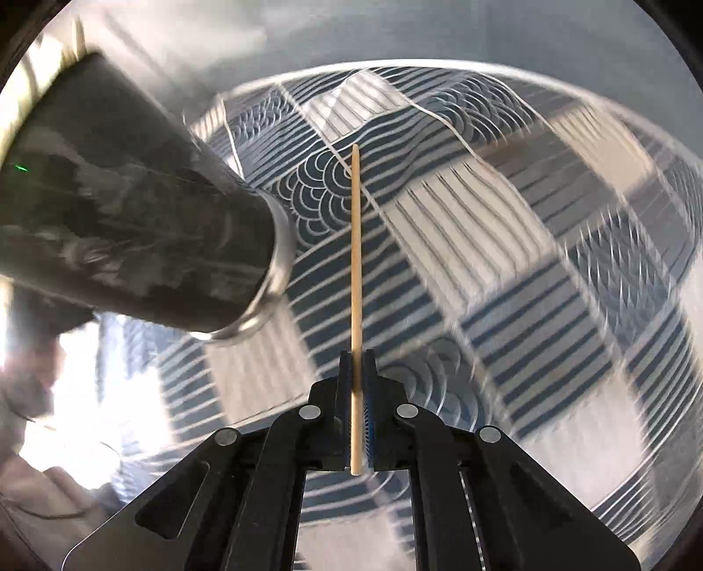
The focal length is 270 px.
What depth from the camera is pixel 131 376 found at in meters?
0.201

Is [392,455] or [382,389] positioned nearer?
[392,455]

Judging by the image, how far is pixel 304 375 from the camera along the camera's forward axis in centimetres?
14.0

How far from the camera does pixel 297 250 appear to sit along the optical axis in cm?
16.1

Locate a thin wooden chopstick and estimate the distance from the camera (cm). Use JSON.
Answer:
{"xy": [355, 246], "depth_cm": 14.2}

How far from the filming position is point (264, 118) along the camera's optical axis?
0.216 metres

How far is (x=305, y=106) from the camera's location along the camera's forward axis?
0.655ft

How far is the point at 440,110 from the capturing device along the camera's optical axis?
0.152m

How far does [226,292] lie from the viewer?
127 mm

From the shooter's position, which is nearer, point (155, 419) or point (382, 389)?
point (382, 389)

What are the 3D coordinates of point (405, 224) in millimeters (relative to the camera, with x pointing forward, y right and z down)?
(141, 29, -37)

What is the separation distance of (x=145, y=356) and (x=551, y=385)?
1.005 feet

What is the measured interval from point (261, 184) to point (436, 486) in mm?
210

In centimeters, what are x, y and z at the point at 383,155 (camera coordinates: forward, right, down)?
(15.7, 2.1, -8.7)

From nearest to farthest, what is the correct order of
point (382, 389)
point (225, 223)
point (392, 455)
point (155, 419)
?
point (392, 455), point (382, 389), point (225, 223), point (155, 419)

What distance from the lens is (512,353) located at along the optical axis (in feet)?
0.356

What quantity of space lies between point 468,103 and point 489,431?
0.199 meters

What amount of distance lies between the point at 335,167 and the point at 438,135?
0.239 ft

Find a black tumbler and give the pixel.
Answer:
(132, 229)
